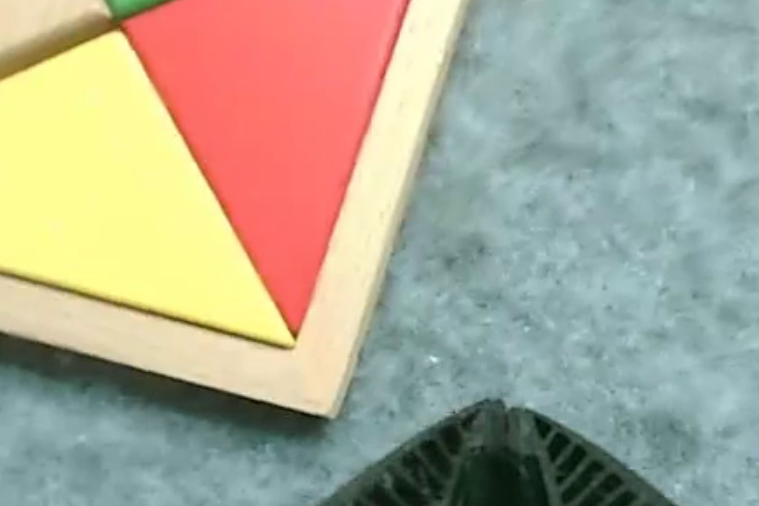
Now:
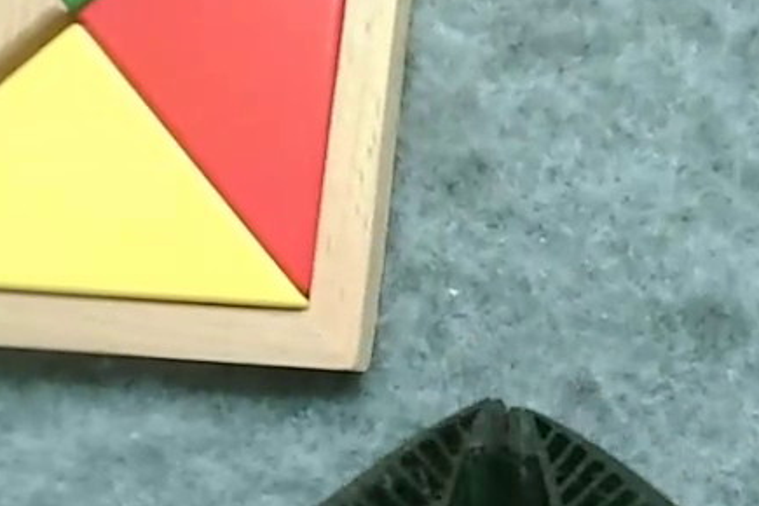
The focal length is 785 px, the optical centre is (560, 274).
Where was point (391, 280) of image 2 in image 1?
[375, 336]
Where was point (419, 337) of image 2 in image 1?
[392, 396]
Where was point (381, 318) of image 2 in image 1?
[358, 371]
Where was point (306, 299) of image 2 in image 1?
[293, 339]
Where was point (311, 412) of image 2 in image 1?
[269, 448]
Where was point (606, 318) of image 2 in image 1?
[570, 413]
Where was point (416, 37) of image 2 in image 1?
[441, 117]
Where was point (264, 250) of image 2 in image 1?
[261, 284]
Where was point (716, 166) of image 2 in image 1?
[695, 294]
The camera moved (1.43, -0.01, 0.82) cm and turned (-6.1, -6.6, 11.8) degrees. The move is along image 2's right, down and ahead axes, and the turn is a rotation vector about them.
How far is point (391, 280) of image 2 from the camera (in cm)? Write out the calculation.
Match in image 1: (375, 336)
Lens distortion: small
Without the rotation = (375, 336) rotated by (6.1, 6.6, -11.8) degrees = (476, 279)
Shift in x = 476 − 391 = 85 px
Pixels from centre = 476 − 560 = -84 px
Depth = (focal length × move right − pixels from centre × move ahead) / shift = (785 × 1.43 − (-84) × 0.82) / 85 = (1122.55 − (-68.88)) / 85 = 1191.43 / 85 = 14.0 cm
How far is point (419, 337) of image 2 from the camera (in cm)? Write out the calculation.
Match in image 1: (392, 396)
Lens distortion: small
Without the rotation = (392, 396) rotated by (6.1, 6.6, -11.8) degrees = (505, 332)
Shift in x = 505 − 419 = 86 px
Pixels from centre = 505 − 560 = -55 px
Depth = (focal length × move right − pixels from centre × move ahead) / shift = (785 × 1.43 − (-55) × 0.82) / 86 = (1122.55 − (-45.1)) / 86 = 1167.65 / 86 = 13.6 cm
